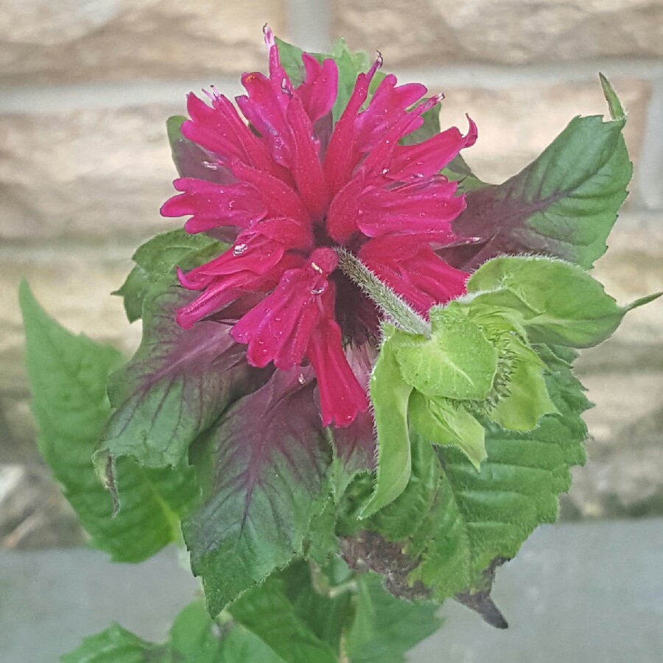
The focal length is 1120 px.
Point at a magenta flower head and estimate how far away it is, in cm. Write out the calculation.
Pixel: (314, 218)
Edges: (323, 62), (323, 424)
Span in the image = 424 - 62 = 362 px
Physical span: about 5.3 cm
Distance = focal length * physical span / span in the image = 1120 * 5.3 / 362 = 16.4 cm
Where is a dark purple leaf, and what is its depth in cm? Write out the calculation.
Pixel: (260, 488)
Edges: (214, 614), (306, 368)
Span in the image = sqrt((306 - 214)^2 + (614 - 368)^2) = 263 px
Physical span: about 3.9 cm
Distance = focal length * physical span / span in the image = 1120 * 3.9 / 263 = 16.6 cm
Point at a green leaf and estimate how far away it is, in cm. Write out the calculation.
Pixel: (76, 439)
Edges: (21, 284), (152, 554)
Span in the image = sqrt((152 - 21)^2 + (554 - 284)^2) = 300 px
Physical span: about 6.1 cm
Distance = focal length * physical span / span in the image = 1120 * 6.1 / 300 = 22.8 cm
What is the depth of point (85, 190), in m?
0.304
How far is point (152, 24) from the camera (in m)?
0.269
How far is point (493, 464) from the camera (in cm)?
19.4
